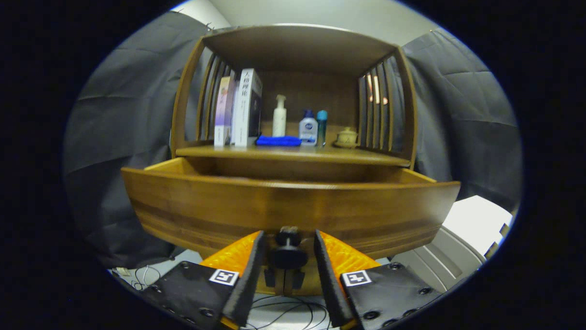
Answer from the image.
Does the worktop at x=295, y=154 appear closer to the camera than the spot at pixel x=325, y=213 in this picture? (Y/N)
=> N
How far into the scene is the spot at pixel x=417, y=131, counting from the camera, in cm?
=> approx. 27.3 cm
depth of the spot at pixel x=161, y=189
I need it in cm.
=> approx. 13.5 cm
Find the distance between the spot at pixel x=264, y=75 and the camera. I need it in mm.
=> approx. 583 mm
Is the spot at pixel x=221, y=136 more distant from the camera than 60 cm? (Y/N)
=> N
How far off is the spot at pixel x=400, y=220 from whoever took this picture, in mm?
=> approx. 143 mm
